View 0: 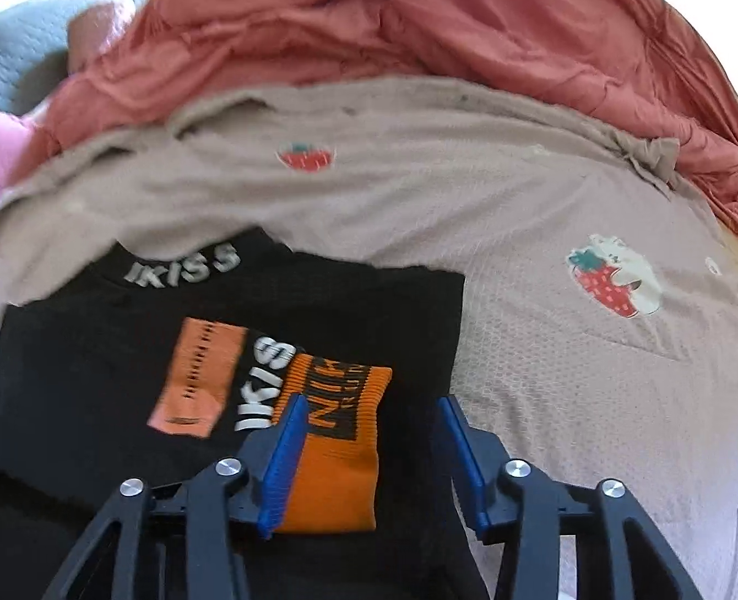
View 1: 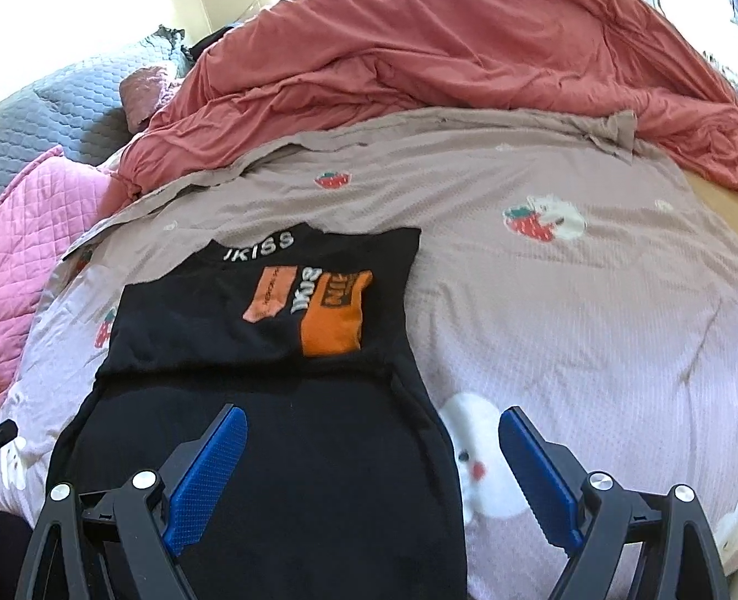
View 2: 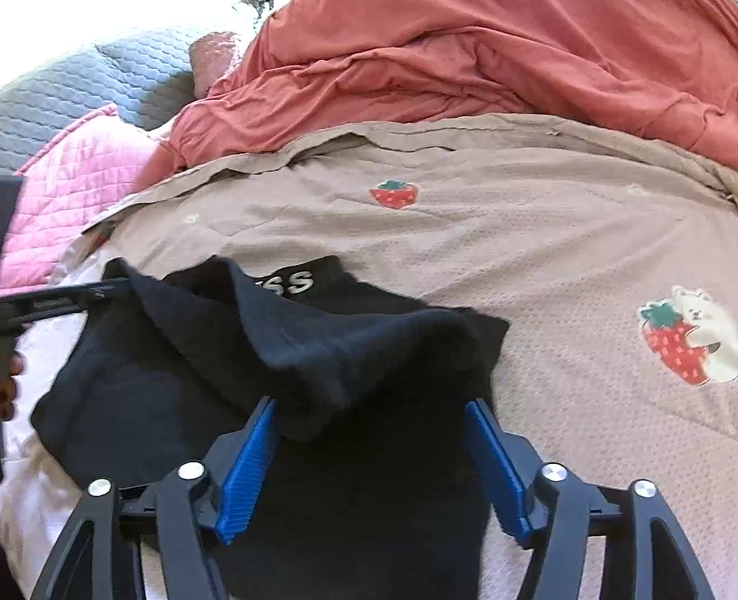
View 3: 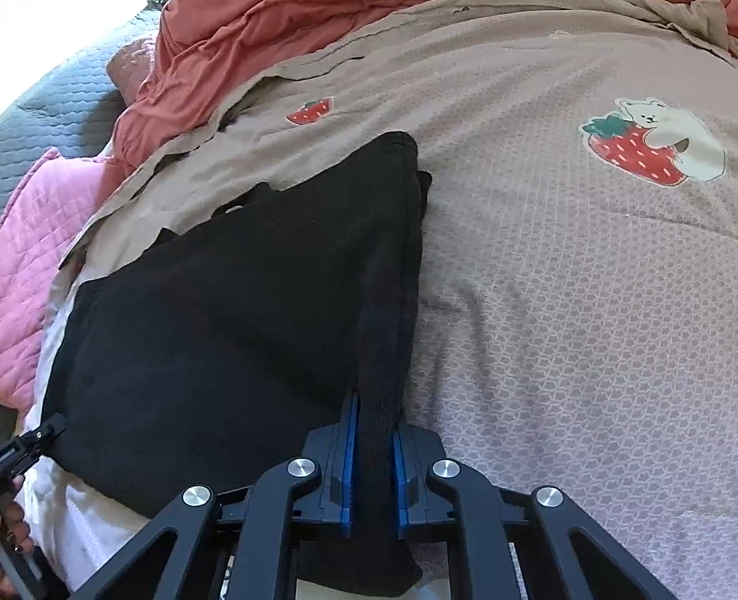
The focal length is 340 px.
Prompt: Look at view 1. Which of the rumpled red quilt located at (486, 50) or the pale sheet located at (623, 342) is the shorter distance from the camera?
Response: pale sheet

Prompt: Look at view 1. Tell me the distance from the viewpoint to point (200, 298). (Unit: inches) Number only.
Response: 13.3

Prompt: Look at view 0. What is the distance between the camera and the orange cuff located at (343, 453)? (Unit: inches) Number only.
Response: 5.4

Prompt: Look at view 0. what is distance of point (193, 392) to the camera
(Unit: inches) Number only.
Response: 6.2

